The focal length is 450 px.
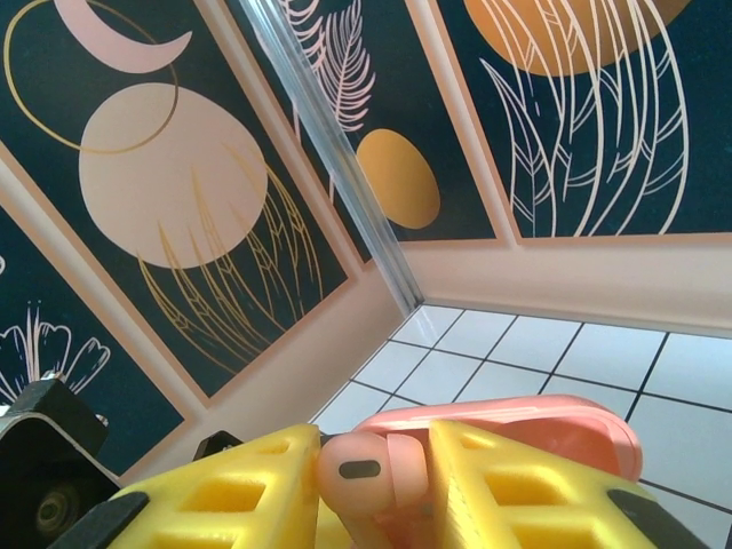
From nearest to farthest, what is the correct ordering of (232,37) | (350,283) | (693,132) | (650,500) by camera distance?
1. (650,500)
2. (693,132)
3. (232,37)
4. (350,283)

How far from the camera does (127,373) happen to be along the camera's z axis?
598mm

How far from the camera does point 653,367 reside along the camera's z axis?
49.4cm

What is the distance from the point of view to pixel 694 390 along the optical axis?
0.450 metres

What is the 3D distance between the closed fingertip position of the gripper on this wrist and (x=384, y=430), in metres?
0.007

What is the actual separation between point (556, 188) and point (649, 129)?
123 millimetres

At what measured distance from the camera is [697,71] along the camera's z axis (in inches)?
15.48

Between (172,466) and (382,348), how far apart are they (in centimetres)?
36.5

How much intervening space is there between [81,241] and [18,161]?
109mm

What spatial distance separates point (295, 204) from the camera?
0.747 metres

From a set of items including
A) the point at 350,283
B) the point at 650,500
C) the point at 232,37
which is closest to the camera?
the point at 650,500

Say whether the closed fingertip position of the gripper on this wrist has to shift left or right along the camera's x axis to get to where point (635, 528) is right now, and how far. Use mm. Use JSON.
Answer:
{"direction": "right", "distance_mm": 31}

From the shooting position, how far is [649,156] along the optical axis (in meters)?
0.460

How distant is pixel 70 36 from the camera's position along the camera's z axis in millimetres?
545

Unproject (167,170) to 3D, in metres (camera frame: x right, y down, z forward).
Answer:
(-0.274, -0.150, 0.622)

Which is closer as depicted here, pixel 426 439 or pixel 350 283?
pixel 426 439

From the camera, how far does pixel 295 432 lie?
84 millimetres

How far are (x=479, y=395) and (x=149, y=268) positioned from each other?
0.472m

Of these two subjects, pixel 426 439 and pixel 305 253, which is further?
pixel 305 253

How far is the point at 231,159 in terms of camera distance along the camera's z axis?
0.677 metres

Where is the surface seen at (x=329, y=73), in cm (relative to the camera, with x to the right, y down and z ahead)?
(-5.5, -31.8, 69.6)

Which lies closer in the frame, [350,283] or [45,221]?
[45,221]

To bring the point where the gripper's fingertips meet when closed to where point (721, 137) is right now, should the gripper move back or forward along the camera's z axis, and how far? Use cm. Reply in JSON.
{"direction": "forward", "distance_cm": 31.7}

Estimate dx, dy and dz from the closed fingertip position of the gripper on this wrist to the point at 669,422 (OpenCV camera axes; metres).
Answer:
(0.294, 0.105, 0.342)

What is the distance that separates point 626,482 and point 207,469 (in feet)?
0.206

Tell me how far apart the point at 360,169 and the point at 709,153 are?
496 millimetres

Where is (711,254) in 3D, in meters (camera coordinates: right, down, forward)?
(0.368, -0.026, 0.476)
